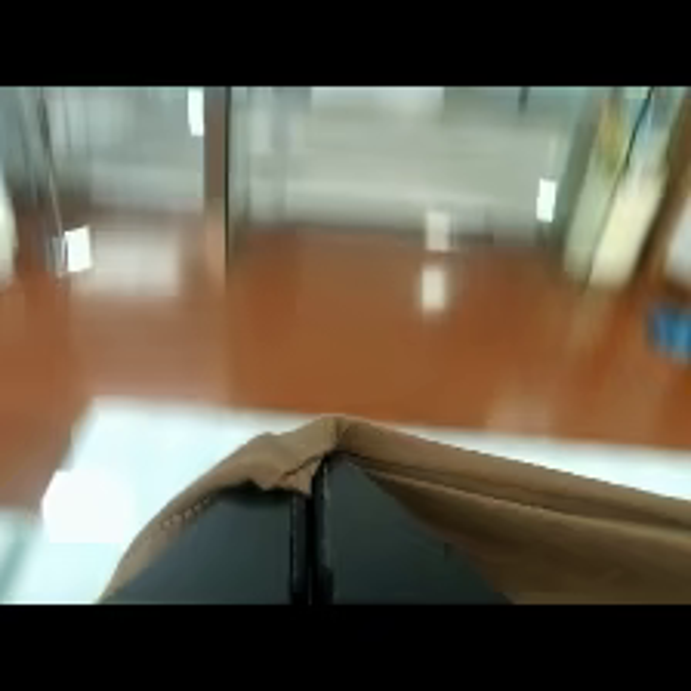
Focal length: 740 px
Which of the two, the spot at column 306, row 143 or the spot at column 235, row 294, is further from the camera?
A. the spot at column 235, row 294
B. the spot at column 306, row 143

B

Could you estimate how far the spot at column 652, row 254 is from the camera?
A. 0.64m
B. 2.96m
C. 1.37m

C

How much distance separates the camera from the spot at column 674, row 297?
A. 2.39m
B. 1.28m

B

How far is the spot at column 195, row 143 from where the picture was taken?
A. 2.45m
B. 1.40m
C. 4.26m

B

